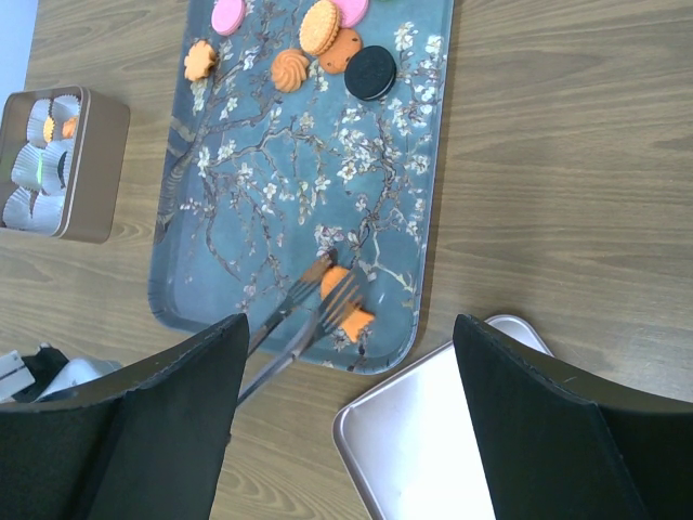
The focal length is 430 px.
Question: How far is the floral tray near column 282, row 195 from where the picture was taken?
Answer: 40.5 cm

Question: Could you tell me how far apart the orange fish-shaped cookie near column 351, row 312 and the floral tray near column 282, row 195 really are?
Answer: 13.4 cm

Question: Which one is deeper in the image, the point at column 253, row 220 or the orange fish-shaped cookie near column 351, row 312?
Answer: the point at column 253, row 220

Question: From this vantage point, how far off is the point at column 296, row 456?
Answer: 38.0 cm

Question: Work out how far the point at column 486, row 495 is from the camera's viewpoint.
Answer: 30.5 cm

